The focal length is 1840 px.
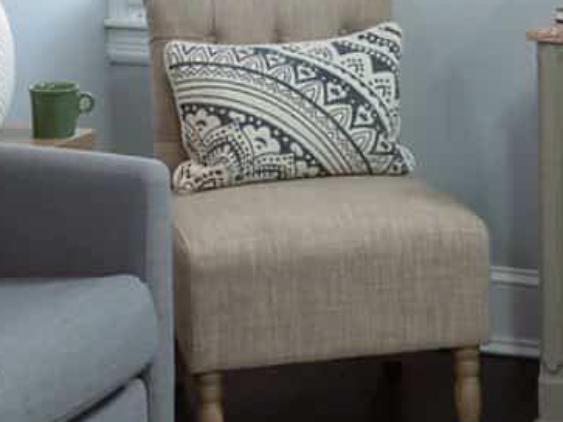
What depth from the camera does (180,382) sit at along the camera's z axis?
3.78 m

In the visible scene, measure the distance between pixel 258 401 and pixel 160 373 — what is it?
93cm

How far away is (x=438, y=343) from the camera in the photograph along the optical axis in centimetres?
330

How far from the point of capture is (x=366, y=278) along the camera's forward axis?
10.7ft

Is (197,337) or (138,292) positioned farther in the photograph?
(197,337)

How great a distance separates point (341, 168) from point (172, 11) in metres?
0.47

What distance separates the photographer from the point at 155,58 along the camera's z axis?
367cm

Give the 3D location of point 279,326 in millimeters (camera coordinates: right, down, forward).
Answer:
(-3, 200, 3231)

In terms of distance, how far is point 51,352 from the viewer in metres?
2.44

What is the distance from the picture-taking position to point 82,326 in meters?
2.53

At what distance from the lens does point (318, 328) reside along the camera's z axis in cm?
325

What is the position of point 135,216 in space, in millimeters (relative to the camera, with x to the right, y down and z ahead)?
(-214, 8, 2710)

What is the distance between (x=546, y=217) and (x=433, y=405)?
49 centimetres

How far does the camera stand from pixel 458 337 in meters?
3.30

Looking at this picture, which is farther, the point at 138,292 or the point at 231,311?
the point at 231,311

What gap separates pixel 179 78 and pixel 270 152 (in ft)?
0.76

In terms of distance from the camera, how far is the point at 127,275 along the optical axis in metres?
2.72

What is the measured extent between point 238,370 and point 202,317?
0.42m

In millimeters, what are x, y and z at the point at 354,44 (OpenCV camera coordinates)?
(145, -331, 3647)

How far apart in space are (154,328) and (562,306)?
96 centimetres
